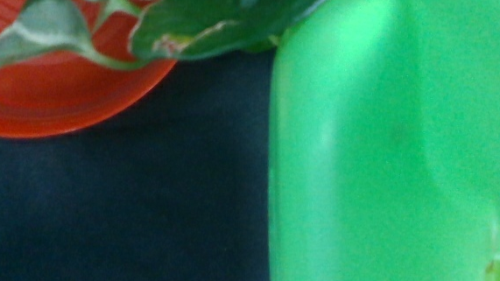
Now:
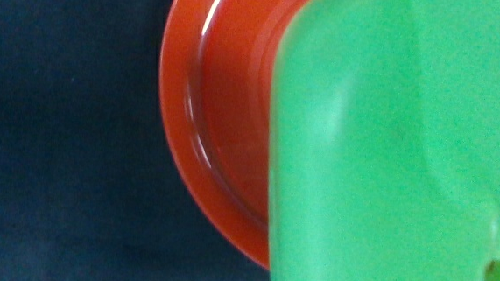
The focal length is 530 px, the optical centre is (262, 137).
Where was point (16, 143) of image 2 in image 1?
out of view
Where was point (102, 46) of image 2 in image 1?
out of view
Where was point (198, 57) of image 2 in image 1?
out of view
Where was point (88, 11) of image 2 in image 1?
out of view
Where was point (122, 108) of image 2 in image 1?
out of view
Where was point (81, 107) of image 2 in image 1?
out of view
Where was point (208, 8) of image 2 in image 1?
out of view
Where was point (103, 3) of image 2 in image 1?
out of view
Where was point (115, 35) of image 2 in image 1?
out of view
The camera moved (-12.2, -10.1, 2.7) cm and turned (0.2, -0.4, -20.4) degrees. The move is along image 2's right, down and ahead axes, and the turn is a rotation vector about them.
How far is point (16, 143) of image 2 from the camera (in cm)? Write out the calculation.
Same point in image 1: out of view, so can't triangulate
Depth ≈ 25.0 cm
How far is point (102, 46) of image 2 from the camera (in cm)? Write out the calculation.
Same point in image 1: out of view, so can't triangulate
Depth ≈ 24.8 cm
